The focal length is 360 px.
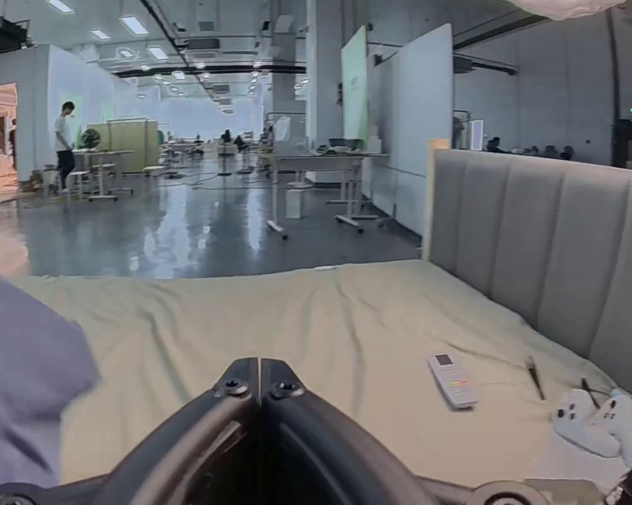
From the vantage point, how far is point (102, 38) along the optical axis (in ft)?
18.990

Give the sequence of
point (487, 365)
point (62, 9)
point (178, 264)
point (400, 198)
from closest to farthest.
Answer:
point (487, 365), point (178, 264), point (400, 198), point (62, 9)

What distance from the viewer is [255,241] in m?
3.087

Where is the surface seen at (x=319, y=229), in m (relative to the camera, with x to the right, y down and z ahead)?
(0.040, -0.230, 3.562)

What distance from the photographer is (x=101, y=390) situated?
0.482 metres

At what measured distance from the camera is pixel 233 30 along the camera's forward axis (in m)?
6.841

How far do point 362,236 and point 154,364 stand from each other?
2879 mm

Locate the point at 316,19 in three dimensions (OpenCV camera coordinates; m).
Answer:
(0.124, -3.905, 5.232)

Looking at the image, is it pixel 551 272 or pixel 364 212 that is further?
pixel 364 212

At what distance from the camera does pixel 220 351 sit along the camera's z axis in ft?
2.097

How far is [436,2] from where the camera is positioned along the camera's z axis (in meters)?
6.451

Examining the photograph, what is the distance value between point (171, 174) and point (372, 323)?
6462 millimetres

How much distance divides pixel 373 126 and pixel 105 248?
3.014 metres

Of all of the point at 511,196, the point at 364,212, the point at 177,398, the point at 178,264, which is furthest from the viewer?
the point at 364,212

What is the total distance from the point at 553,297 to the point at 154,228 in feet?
11.703

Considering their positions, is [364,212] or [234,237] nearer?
[234,237]

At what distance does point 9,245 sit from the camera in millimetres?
2668

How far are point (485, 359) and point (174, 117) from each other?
7.315 m

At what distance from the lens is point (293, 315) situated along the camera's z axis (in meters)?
0.792

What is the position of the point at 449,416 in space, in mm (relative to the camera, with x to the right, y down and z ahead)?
(204, 246, 488)

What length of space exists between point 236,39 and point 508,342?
8.356 metres

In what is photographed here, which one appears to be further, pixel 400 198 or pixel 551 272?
pixel 400 198

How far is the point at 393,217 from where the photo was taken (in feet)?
12.398
